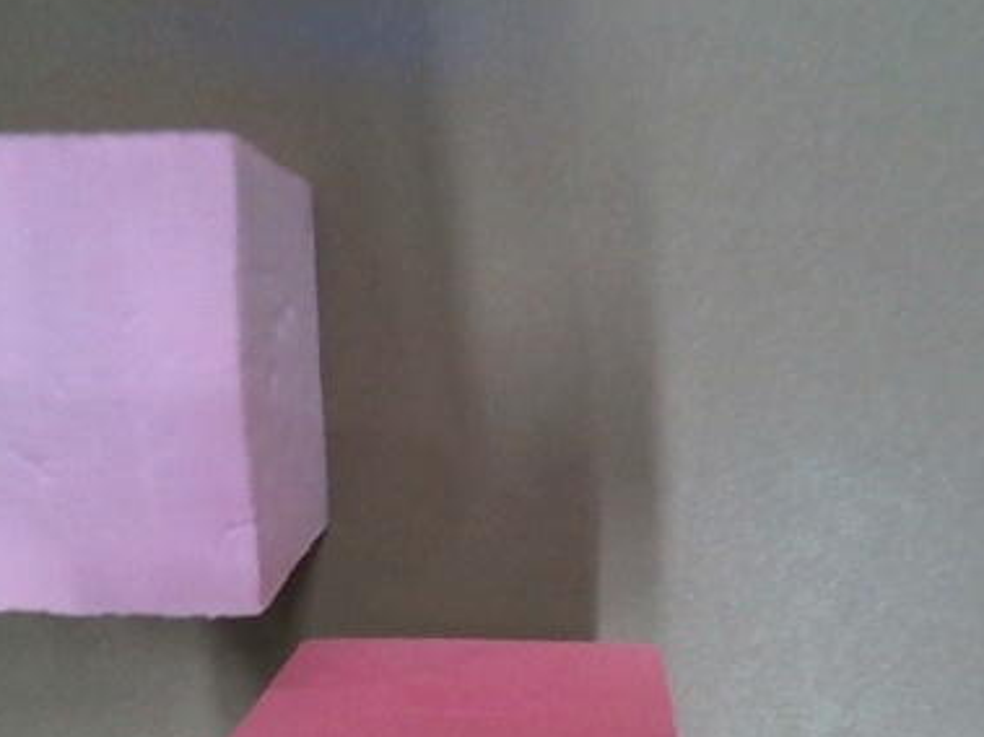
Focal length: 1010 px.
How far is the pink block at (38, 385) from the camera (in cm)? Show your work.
Physical size ~ 6.2 cm
Edge pixels: (35, 137), (41, 612)
Apparent size = sqrt((41 - 35)**2 + (612 - 137)**2) = 475 px
Depth = focal length * physical size / apparent size = 1010 * 6.2 / 475 = 13.2 cm
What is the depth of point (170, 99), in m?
0.18
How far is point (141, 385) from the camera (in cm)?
13.2
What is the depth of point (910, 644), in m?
0.20
